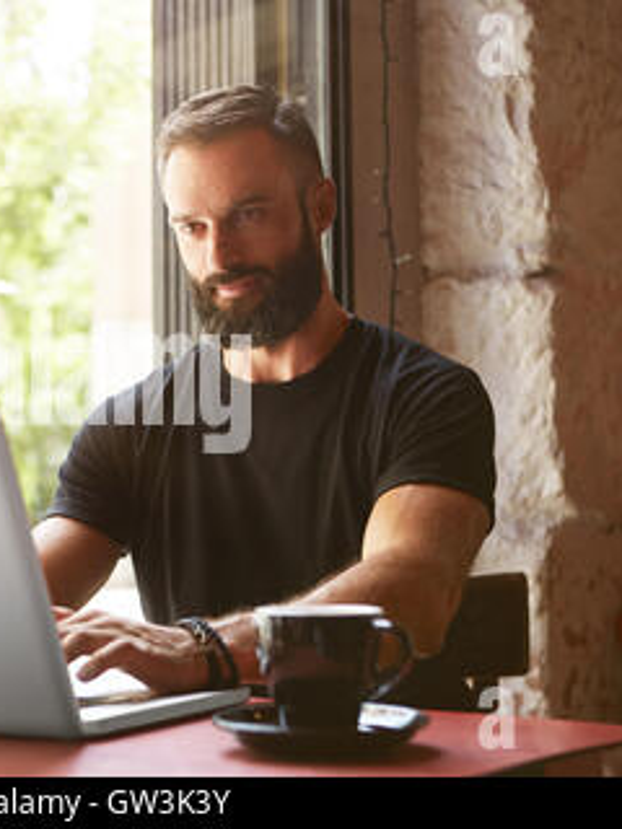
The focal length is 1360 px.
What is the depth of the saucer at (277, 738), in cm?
77.6
